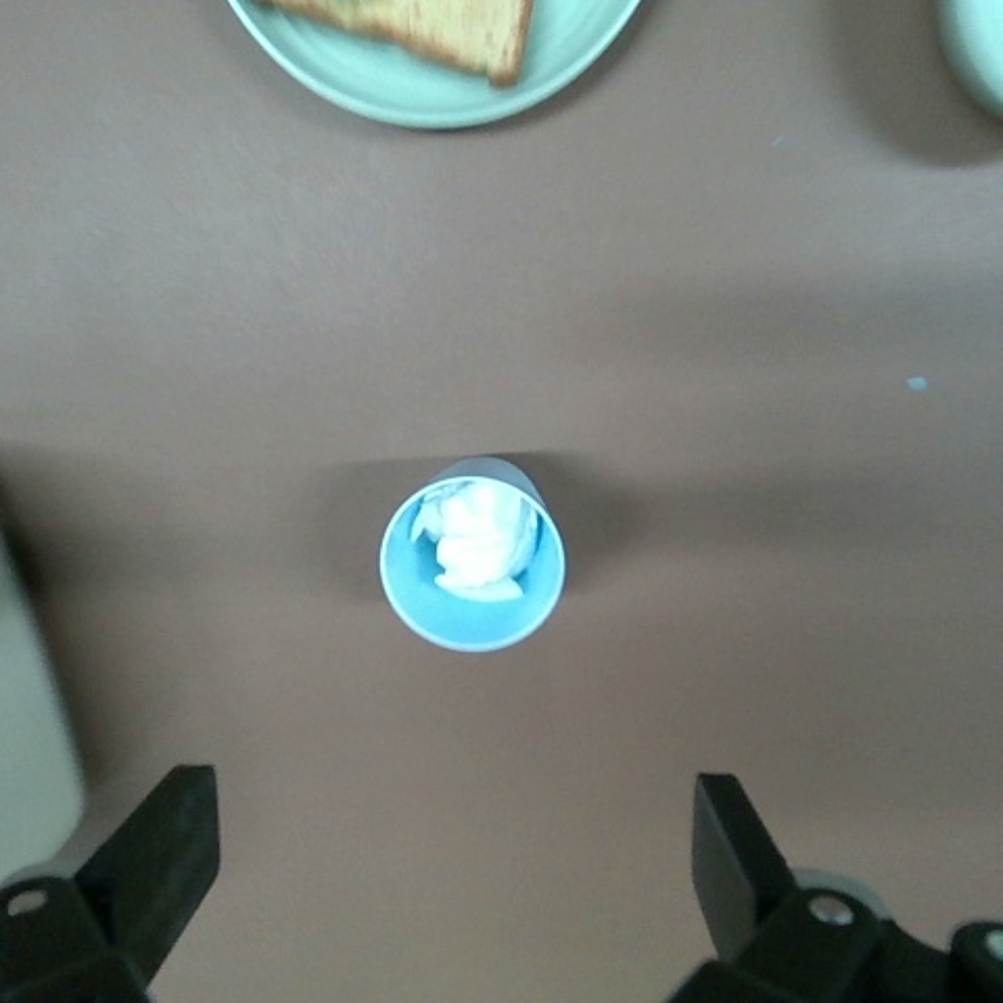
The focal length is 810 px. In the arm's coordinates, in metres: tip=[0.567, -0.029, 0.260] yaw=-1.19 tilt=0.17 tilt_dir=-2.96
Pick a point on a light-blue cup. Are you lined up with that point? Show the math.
Light-blue cup: pixel (462, 625)
Where the gripper would land: (501, 527)
Error right in the image ≈ -0.017 m
Error up in the image ≈ -0.039 m
Image right, in the arm's axes = (cos(yaw), sin(yaw)) = (cos(-1.19), sin(-1.19)) = (0.372, -0.928)
Image up, in the arm's axes = (-sin(yaw), cos(yaw)) = (0.928, 0.372)
Move = error right × image right + error up × image up = -0.017 × (0.372, -0.928) + (-0.039) × (0.928, 0.372) = (-0.043, 0.001) m
New position = tip + move = (0.567, -0.029) + (-0.043, 0.001) = (0.524, -0.028) m
Length of the move = √((-0.043)² + 0.001²) = 0.043 m
Lined up (within 0.02 m)? 0.043 ≥ 0.02, so no
